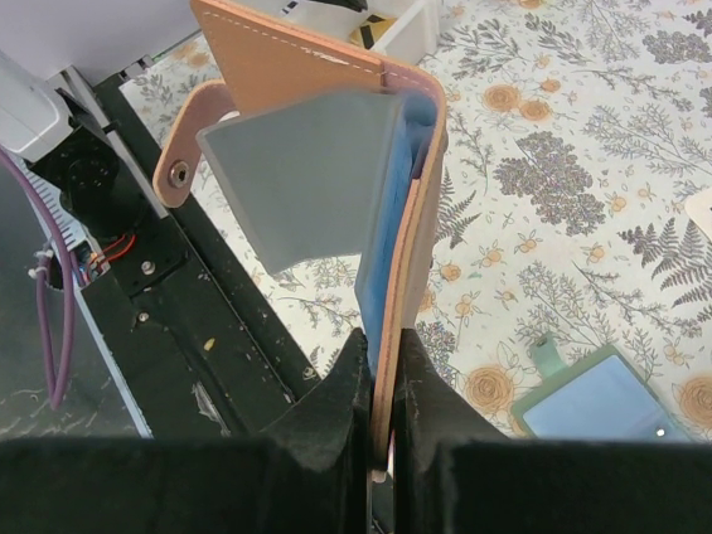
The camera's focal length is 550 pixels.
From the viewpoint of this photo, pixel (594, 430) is 41.3 centimeters away.
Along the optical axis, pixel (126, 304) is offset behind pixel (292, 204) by 39.5 centimeters.
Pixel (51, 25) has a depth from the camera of 73.7 centimeters.
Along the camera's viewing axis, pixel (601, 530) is 3.0 centimeters out.
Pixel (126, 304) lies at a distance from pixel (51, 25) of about 42.6 centimeters.
